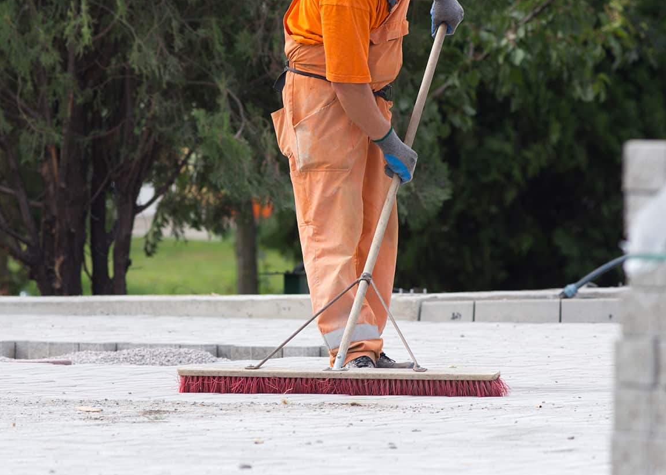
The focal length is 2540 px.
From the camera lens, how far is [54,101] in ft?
75.0

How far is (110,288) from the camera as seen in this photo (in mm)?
25497

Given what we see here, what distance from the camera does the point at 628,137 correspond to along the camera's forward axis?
31005 millimetres

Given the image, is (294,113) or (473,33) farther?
(473,33)

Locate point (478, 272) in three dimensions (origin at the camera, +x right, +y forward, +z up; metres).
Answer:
(1.81, 31.57, -0.44)

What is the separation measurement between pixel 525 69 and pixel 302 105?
17694 millimetres

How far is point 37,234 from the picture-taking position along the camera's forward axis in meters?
24.5

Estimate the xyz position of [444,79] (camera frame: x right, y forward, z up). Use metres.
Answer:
(1.10, 24.97, 1.55)

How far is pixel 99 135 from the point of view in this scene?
2346 cm

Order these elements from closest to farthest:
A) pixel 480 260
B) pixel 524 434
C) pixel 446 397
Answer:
1. pixel 524 434
2. pixel 446 397
3. pixel 480 260

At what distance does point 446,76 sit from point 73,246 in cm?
393

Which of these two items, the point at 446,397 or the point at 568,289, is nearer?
the point at 446,397

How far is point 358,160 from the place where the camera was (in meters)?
11.2

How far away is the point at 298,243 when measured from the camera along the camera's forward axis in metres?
31.2

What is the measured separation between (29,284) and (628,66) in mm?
9750

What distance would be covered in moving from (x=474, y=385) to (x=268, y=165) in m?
11.4

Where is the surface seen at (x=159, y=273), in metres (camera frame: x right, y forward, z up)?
(-4.31, 63.12, -0.90)

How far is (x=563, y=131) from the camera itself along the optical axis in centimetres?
3083

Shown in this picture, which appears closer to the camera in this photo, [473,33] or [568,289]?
[568,289]

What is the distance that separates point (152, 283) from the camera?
2197 inches

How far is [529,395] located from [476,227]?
2175cm

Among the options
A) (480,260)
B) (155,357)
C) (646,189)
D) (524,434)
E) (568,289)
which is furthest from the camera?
(480,260)

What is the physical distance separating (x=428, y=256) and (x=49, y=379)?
1971 cm
